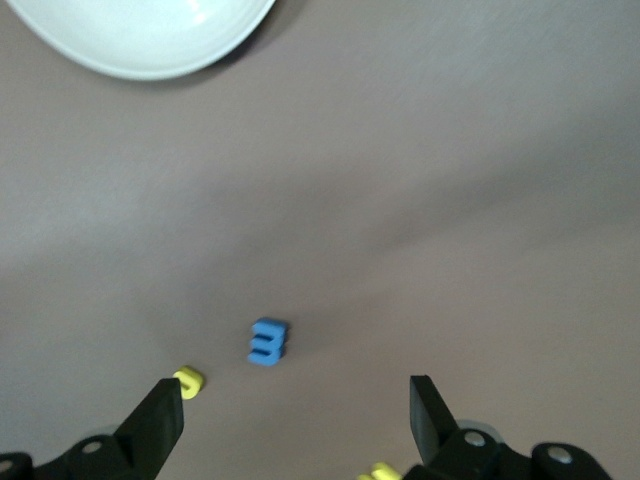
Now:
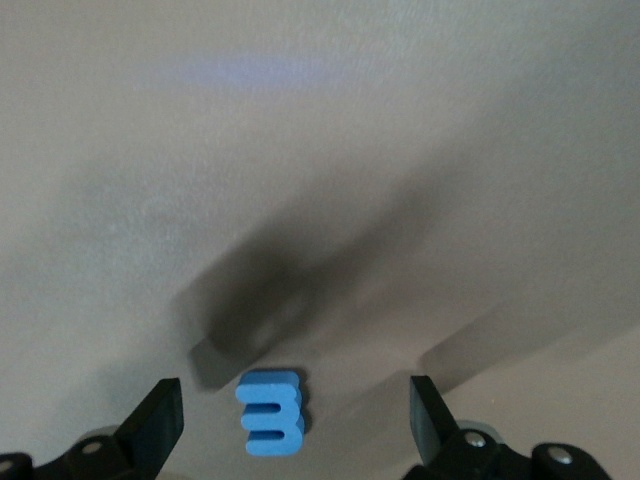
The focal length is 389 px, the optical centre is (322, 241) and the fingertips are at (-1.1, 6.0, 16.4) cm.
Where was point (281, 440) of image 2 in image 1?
[267, 356]
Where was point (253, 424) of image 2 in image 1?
[256, 345]
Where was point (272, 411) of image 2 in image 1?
[268, 340]
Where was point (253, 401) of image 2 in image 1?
[261, 332]
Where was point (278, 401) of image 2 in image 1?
[273, 335]
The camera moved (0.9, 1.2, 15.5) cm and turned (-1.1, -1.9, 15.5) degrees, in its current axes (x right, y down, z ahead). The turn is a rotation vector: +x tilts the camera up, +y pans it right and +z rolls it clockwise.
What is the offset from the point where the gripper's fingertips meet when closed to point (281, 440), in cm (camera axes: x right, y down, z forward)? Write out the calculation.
In image 1: (267, 356)
Lens distortion: small
With the camera's turn undone = (267, 356) rotated by (1.1, 1.9, -15.5) degrees = (312, 356)
Parallax in y = 356 - 440 = -84 px
Pixels from centre = 356 - 241 = 115 px
Depth = (focal length · move down - pixels from centre · move ahead) / parallax = (389 · 1.2 - 115 · 15.5) / (-84) = (466.8 - 1782.5) / (-84) = -1315.7 / (-84) = 15.7 cm
Right of the camera = (x - centre x) · depth / focal length = (281 - 322) · 15.7 / 389 = -1.7 cm
Down from the camera = (y - centre y) · depth / focal length = (440 - 241) · 15.7 / 389 = 8.0 cm
From the fingertips = (right, down, depth) - fingertips = (-1.7, 8.0, 15.7) - (-1.1, 6.0, 16.4) = (-0.6, 2.0, -0.7) cm
Would the fingertips close on that exact spot? no
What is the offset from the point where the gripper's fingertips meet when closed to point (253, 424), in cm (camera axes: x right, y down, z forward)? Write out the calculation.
In image 1: (256, 345)
Lens distortion: small
With the camera's turn undone = (256, 345) rotated by (1.1, 1.9, -15.5) degrees = (298, 349)
Parallax in y = 349 - 424 = -75 px
Pixels from centre = 349 - 241 = 108 px
Depth = (focal length · move down - pixels from centre · move ahead) / parallax = (389 · 1.2 - 108 · 15.5) / (-75) = (466.8 - 1674) / (-75) = -1207.2 / (-75) = 16.1 cm
Right of the camera = (x - centre x) · depth / focal length = (253 - 322) · 16.1 / 389 = -2.9 cm
Down from the camera = (y - centre y) · depth / focal length = (424 - 241) · 16.1 / 389 = 7.6 cm
From the fingertips = (right, down, depth) - fingertips = (-2.9, 7.6, 16.1) - (-1.1, 6.0, 16.4) = (-1.8, 1.6, -0.3) cm
Would the fingertips close on that exact spot? maybe
